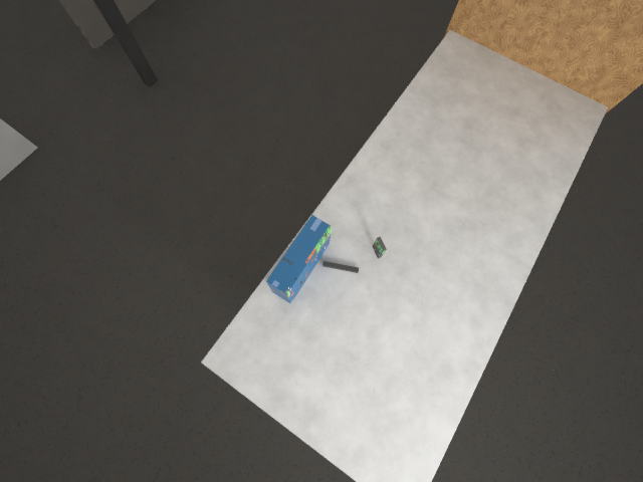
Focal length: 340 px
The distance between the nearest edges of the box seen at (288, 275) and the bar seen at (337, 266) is 0.011 m.
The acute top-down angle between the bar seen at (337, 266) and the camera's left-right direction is 11°.
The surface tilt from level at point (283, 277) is 0°.
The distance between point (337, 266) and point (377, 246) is 0.113 m.
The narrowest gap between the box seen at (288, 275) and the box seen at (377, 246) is 0.113 m.
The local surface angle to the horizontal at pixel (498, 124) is 0°.
